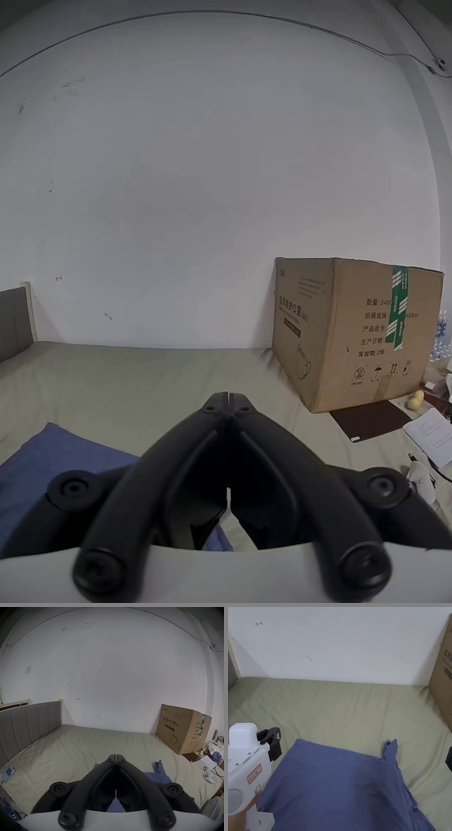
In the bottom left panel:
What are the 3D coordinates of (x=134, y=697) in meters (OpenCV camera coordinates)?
(0.313, -0.307, 1.107)

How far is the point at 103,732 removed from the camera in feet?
3.548

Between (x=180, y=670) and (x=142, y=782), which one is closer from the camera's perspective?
(x=142, y=782)

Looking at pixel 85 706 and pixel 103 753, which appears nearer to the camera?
pixel 103 753

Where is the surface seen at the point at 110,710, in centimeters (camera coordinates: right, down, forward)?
(-2.2, -11.5, 115.4)

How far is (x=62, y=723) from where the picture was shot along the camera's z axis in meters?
1.165

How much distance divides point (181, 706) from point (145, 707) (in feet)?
2.465

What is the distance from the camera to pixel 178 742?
0.688 m

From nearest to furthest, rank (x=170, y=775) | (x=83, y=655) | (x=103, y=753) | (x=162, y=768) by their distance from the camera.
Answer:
(x=170, y=775)
(x=162, y=768)
(x=103, y=753)
(x=83, y=655)

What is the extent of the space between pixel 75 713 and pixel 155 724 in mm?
1255

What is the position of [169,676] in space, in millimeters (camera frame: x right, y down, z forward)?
(914, -688, 1009)

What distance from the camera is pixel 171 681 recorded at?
102.9 cm

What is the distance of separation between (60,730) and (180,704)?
193.0cm

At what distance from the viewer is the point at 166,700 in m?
1.110

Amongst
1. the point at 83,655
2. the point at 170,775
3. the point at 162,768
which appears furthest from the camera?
the point at 83,655

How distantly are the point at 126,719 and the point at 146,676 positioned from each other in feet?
2.291

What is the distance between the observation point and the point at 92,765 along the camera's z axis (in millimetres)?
492

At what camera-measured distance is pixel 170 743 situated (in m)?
0.828

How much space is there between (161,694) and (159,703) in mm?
131

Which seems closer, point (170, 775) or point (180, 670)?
point (170, 775)

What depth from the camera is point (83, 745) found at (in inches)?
28.27

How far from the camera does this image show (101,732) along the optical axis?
106.7 centimetres

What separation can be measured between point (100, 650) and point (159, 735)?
1549mm
